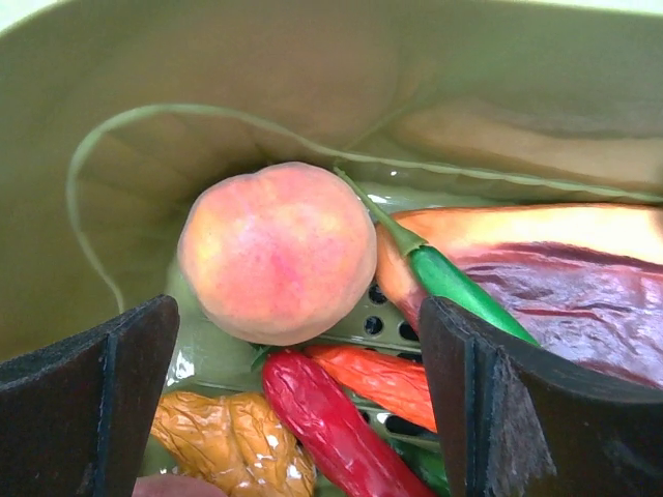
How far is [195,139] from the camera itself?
0.14 metres

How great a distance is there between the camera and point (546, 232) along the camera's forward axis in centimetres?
18.7

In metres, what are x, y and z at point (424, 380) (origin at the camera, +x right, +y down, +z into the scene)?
(0.041, 0.058, 0.198)

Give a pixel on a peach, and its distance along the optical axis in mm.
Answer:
(279, 252), 152 mm

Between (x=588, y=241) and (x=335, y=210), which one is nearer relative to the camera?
(x=335, y=210)

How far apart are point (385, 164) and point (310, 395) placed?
0.10 m

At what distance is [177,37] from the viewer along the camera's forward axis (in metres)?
0.09

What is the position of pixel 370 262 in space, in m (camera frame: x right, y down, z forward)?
(0.015, 0.005, 0.173)

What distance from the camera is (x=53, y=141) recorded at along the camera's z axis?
0.11 metres

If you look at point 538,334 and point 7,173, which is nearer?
point 7,173

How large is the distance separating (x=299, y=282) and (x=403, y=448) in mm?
111

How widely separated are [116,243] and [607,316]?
191mm

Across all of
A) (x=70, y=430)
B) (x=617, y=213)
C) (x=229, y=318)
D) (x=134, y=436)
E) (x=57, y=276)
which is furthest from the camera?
(x=617, y=213)

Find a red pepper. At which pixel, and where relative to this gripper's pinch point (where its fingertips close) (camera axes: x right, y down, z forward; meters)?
(327, 425), offset (0.010, 0.057, 0.042)

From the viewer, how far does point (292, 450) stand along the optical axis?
0.655ft

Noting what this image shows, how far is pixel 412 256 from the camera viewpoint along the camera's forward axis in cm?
18.3

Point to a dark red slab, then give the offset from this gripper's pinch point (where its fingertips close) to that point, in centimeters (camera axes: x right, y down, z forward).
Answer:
(607, 312), offset (12.3, 0.7, 3.3)

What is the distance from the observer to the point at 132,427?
111 mm

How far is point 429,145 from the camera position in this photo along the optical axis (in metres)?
0.16

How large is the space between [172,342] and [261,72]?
3.47 inches
